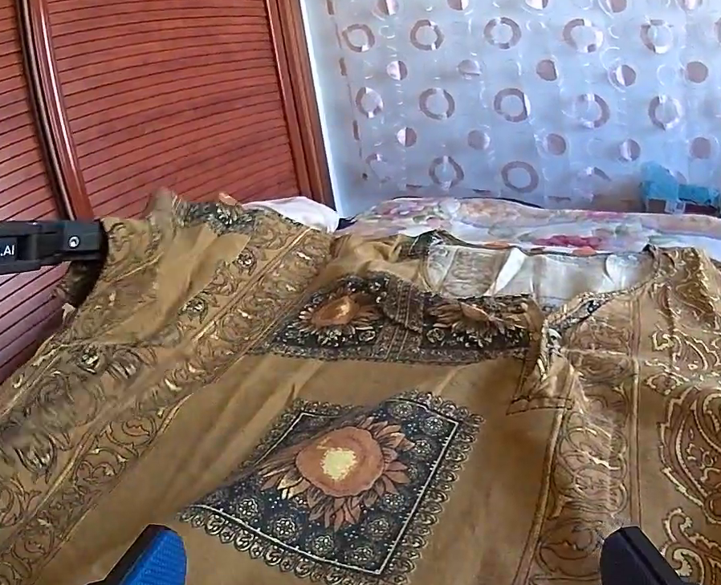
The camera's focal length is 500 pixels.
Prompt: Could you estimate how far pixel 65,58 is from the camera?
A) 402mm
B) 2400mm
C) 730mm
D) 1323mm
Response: C)

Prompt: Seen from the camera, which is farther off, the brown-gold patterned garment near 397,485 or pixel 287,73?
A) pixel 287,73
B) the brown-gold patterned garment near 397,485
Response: A)

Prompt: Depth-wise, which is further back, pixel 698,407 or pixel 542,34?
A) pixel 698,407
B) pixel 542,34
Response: B)

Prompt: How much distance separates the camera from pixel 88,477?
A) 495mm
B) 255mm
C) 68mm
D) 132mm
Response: B)

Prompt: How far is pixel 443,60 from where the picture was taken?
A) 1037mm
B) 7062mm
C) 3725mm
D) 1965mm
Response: D)

